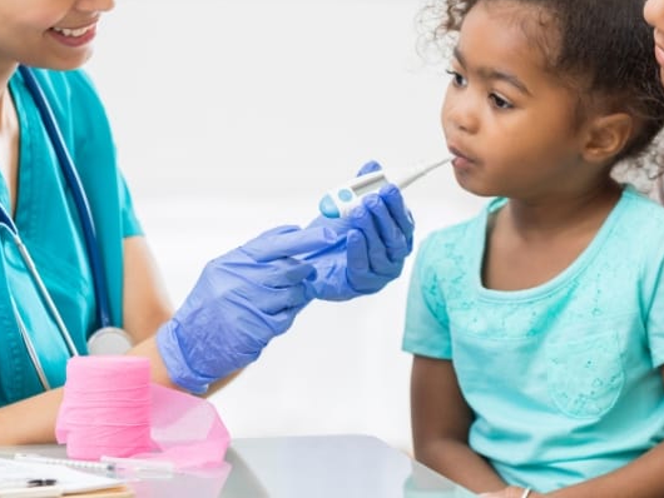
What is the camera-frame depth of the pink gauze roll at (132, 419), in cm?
180.5
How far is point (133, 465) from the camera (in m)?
1.788
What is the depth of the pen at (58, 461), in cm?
178.1
